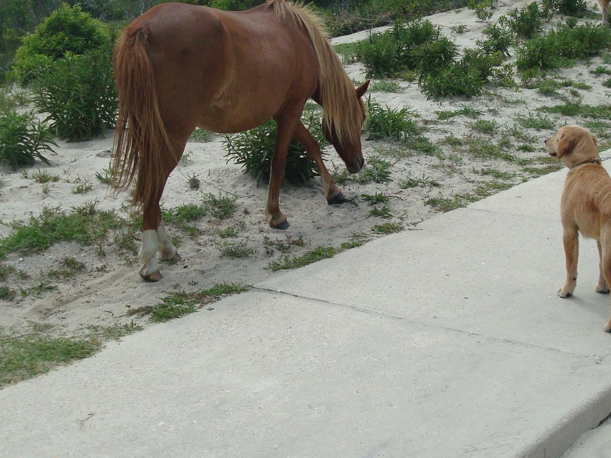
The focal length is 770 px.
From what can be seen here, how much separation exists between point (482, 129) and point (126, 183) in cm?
434

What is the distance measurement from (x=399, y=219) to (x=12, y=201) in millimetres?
2918

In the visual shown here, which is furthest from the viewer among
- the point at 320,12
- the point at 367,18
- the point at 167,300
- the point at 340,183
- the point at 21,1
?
the point at 21,1

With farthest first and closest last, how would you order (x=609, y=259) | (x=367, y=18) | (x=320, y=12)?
(x=367, y=18) → (x=320, y=12) → (x=609, y=259)

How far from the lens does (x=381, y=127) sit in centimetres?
772

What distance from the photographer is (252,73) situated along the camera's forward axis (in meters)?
5.39

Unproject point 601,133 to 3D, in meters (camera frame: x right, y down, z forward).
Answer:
(3.16, -1.02, 8.06)

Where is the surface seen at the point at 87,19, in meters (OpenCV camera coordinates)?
(-3.15, -3.04, 11.20)

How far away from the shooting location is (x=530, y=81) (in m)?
9.81

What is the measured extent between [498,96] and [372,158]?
2788 millimetres

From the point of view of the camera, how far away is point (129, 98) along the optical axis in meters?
4.73

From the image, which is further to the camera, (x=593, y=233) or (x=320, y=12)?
(x=320, y=12)

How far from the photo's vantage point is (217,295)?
15.2 feet

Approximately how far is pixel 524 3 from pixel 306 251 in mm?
11840

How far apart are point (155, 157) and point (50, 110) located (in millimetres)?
2920

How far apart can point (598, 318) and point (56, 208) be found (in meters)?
3.77

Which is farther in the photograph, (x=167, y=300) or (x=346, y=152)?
(x=346, y=152)

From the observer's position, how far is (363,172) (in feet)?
22.9

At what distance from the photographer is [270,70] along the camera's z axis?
555 centimetres

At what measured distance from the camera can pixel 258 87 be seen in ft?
17.9

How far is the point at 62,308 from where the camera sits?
14.9ft

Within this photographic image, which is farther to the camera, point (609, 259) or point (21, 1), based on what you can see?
point (21, 1)

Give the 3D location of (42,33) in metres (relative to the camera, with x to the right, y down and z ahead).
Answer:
(-3.70, -2.77, 10.96)
